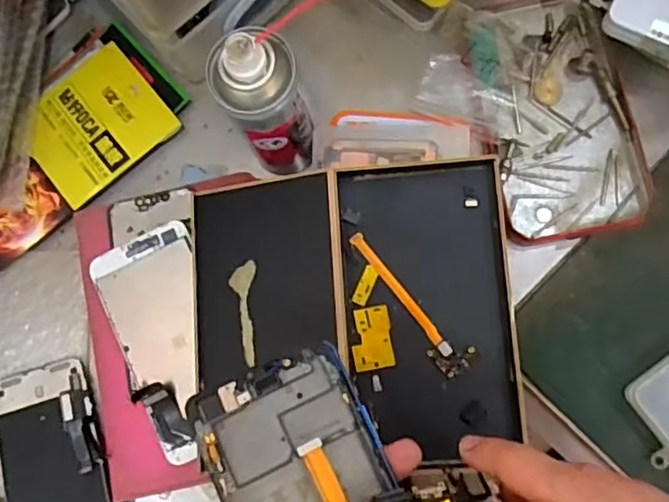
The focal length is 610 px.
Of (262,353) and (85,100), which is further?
(85,100)

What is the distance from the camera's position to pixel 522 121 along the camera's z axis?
45.0cm

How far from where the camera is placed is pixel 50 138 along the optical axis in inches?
18.36

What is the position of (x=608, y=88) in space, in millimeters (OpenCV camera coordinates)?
(198, -118, 444)

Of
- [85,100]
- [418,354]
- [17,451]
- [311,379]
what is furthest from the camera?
[85,100]

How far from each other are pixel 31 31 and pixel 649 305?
0.506 meters

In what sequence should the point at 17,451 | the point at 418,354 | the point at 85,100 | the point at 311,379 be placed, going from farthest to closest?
the point at 85,100 > the point at 17,451 > the point at 418,354 > the point at 311,379

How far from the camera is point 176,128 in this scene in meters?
0.473

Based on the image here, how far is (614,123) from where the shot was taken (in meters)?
0.444

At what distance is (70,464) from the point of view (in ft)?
1.376

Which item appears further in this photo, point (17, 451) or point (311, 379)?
point (17, 451)

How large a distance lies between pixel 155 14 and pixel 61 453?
0.999 ft

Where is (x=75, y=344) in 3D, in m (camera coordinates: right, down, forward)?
(-0.187, 0.067, 0.445)

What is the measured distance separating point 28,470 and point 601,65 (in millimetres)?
498

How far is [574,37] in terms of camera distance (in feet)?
1.497

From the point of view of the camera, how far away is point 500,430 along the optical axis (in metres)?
0.378

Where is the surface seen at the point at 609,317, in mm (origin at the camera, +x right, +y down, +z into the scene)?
(204, 50, 456)

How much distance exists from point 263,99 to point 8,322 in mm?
263

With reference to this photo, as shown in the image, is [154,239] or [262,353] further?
[154,239]

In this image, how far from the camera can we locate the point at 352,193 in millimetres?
405

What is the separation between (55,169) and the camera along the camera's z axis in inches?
18.15

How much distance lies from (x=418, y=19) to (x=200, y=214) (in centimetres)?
21.4

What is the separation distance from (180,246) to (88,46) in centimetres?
19.0
